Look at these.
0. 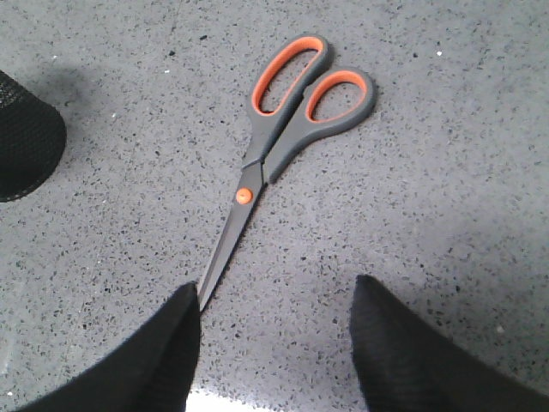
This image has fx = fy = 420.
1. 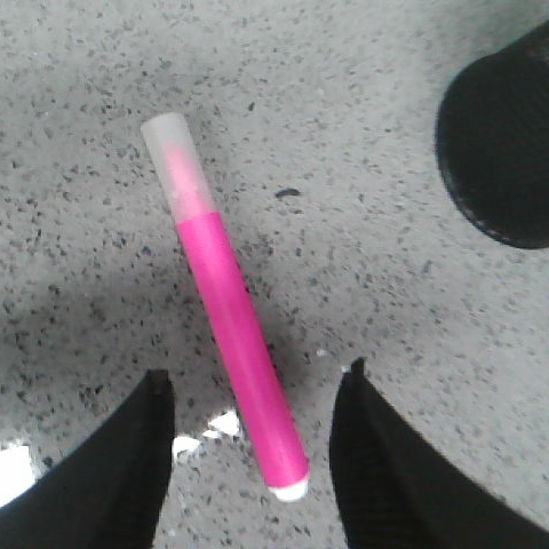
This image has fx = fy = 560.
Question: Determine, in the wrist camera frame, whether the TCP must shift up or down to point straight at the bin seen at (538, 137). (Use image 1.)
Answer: up

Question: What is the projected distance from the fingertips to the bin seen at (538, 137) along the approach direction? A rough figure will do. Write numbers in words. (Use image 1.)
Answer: eight centimetres

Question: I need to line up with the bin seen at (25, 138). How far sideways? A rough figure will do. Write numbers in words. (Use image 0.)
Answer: seventeen centimetres left

